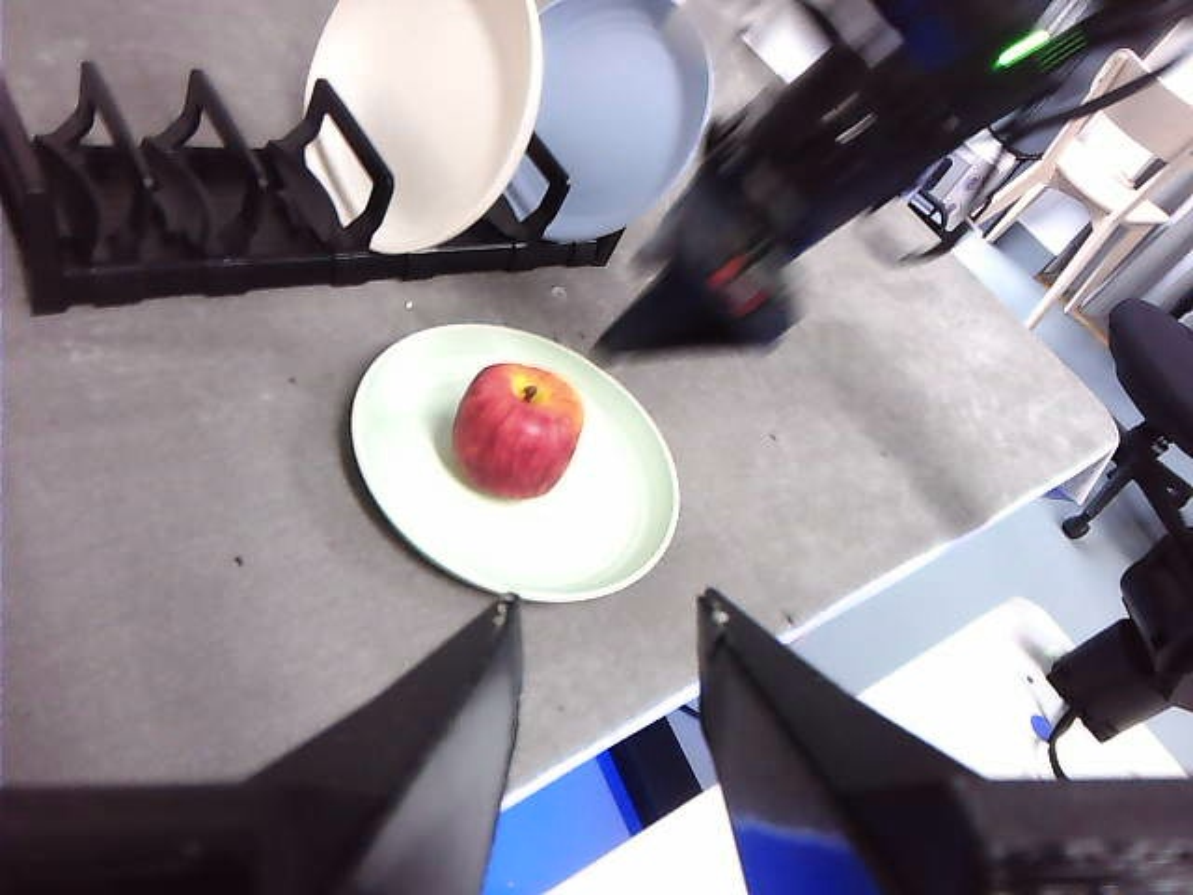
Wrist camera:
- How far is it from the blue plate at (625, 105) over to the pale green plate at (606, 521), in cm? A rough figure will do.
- Around 33cm.
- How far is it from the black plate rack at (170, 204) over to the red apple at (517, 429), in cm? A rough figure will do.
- Around 26cm.
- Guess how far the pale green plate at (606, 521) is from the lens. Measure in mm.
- Around 507mm.
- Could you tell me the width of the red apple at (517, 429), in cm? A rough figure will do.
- Around 7cm.
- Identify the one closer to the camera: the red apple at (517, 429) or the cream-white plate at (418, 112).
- The red apple.
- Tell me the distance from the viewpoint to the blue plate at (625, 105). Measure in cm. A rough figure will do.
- Around 63cm.
